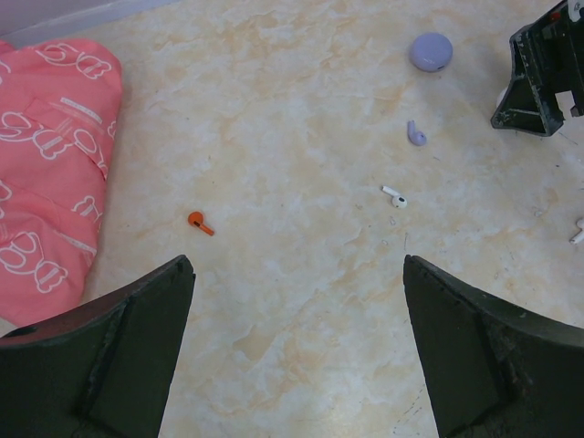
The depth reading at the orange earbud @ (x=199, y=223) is 378 mm.
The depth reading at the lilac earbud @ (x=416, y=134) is 400 mm.
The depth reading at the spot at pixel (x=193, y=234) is 382 mm.
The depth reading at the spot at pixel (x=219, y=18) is 472 mm.
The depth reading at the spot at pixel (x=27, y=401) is 61 mm.
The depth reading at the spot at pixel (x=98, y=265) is 376 mm.
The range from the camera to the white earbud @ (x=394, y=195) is 385 mm.
